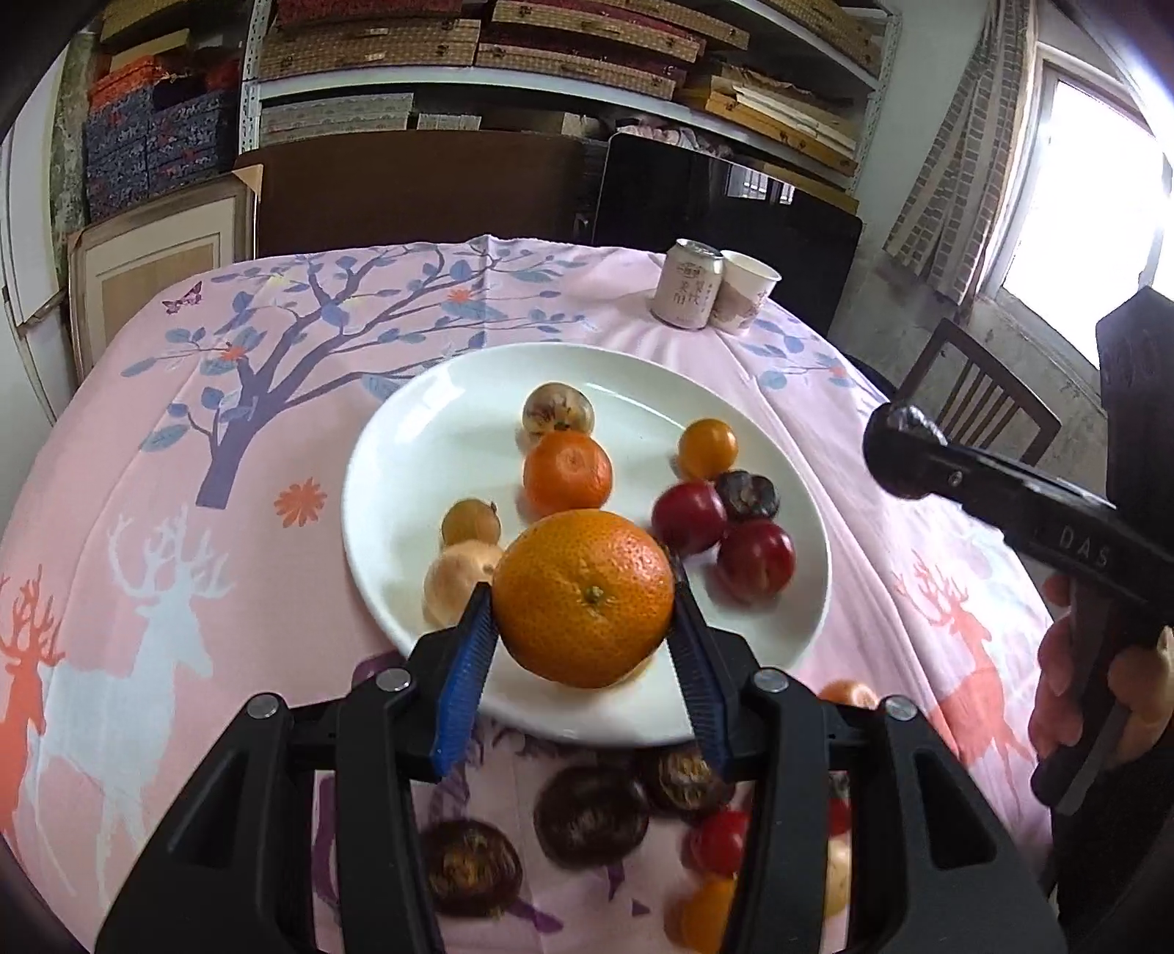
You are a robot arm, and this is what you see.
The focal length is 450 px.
If the image were rotated by two quarter turns, would the pink deer-print cloth at column 210, row 494 sit on the right or left?
=> Right
Is the right half of the image free of the part of the pink deer-print cloth at column 210, row 494?
=> Yes
